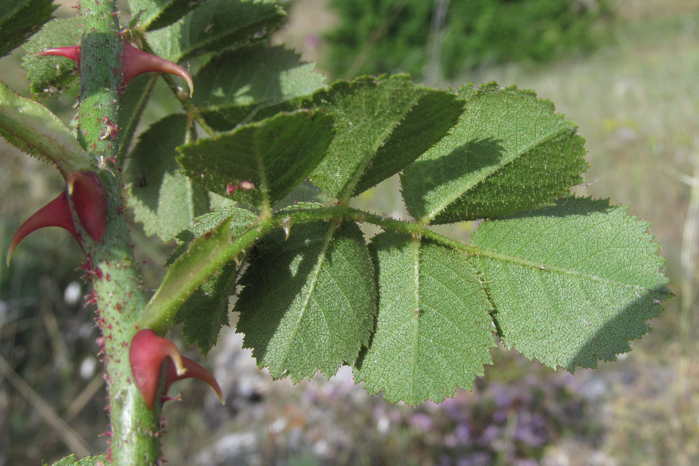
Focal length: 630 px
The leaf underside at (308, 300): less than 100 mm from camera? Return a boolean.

True

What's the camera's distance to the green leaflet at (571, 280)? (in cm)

7.3 cm.

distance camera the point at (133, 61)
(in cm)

6.9 cm.

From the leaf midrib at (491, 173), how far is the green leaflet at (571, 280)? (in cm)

1.5 cm.

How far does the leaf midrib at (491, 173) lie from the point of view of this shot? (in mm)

74 mm.

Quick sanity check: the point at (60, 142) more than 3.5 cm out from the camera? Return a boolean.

True

